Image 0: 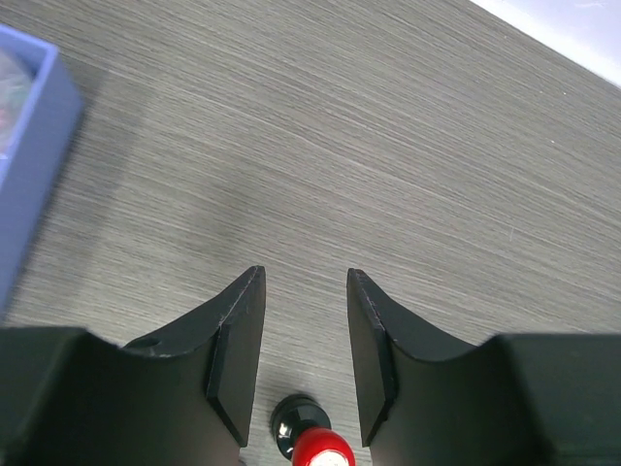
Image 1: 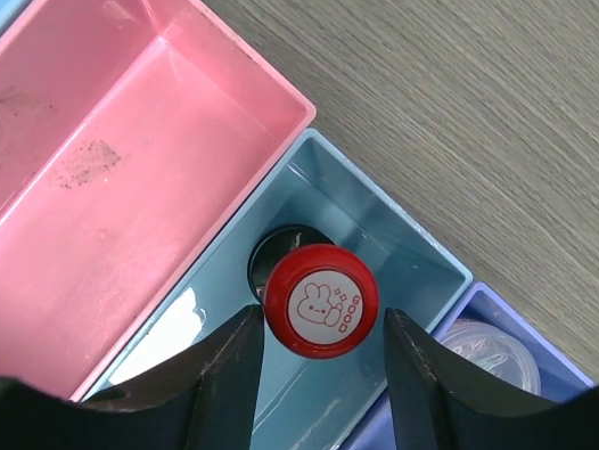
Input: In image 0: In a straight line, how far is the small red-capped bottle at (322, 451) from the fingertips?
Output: around 0.125 meters
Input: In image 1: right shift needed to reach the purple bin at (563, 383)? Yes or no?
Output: yes
